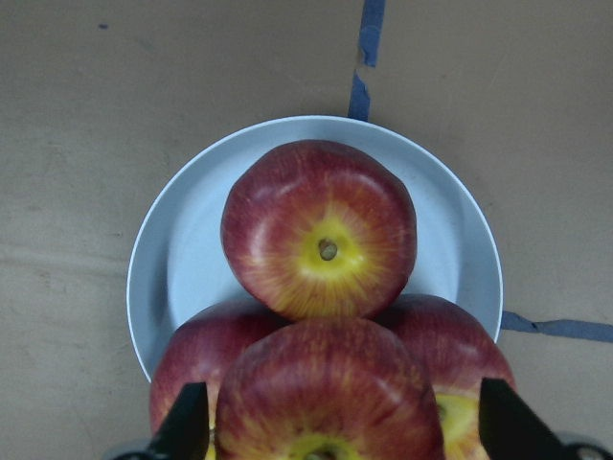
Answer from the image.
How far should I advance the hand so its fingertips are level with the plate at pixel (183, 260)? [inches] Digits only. 2.6
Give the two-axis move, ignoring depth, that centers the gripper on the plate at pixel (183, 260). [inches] left by 3.0, up by 1.4
